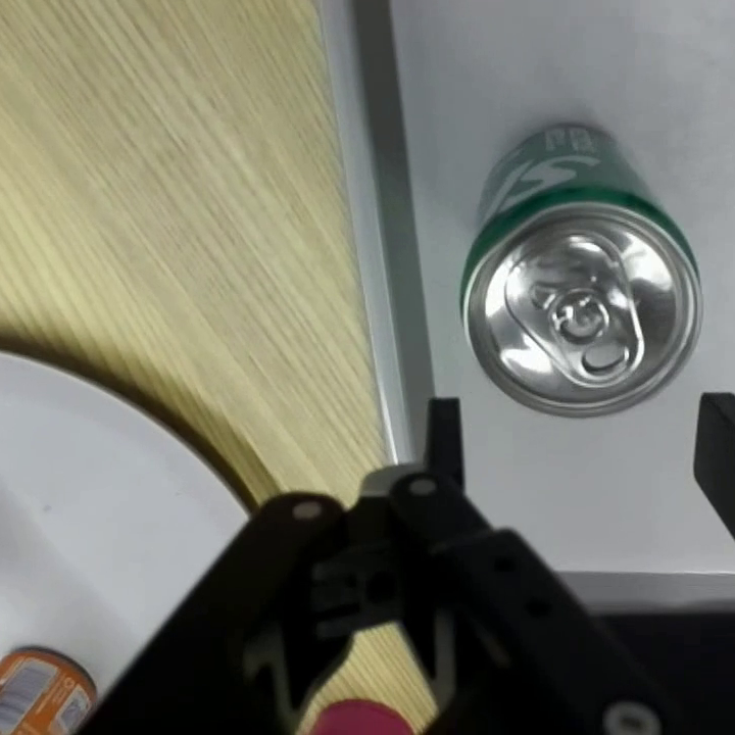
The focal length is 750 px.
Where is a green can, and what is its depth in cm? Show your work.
Pixel: (582, 287)
Edge pixels: (474, 351), (665, 211)
Size in pixels = sqrt((665 - 474)^2 + (351 - 211)^2) = 237 px
Real size: about 5.4 cm
Depth = focal length * real size / size in pixels = 750 * 5.4 / 237 = 17.1 cm
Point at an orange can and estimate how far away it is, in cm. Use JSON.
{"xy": [33, 700], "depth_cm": 37.3}
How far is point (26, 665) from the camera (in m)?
0.39
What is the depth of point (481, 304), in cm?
17.5
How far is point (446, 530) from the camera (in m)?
0.11
